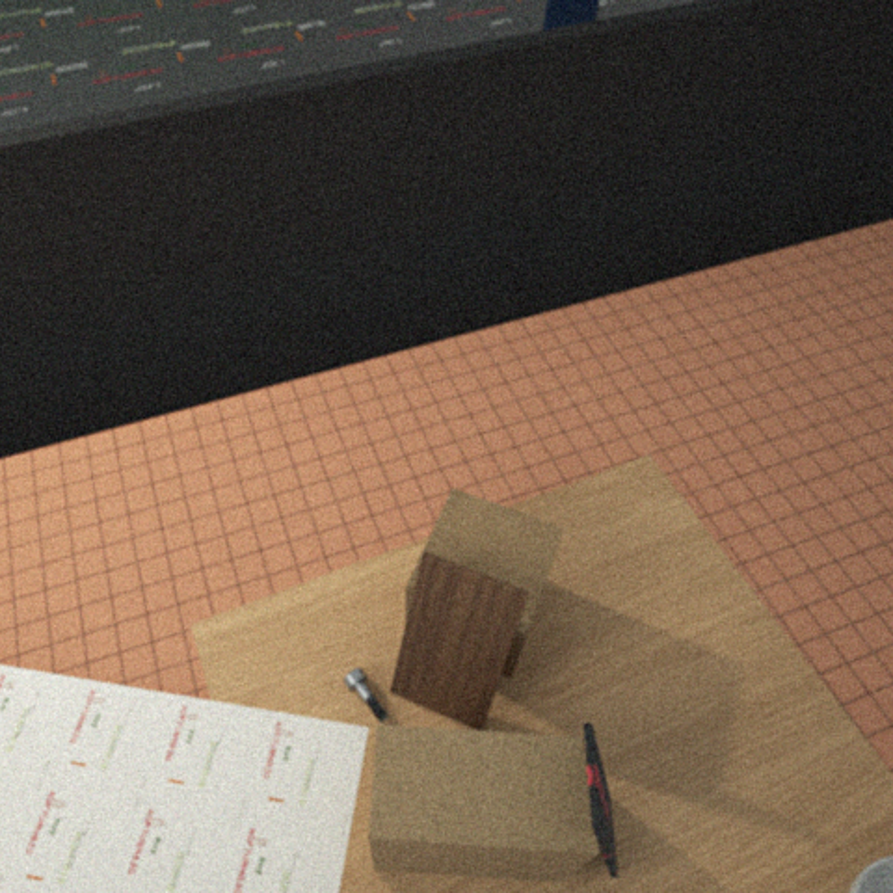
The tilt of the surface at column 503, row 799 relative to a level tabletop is 0 deg.
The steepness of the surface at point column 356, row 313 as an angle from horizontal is 90 deg.
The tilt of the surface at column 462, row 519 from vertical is 90 deg.
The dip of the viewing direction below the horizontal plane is 53 deg.
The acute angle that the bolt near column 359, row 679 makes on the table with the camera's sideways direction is 51 deg.
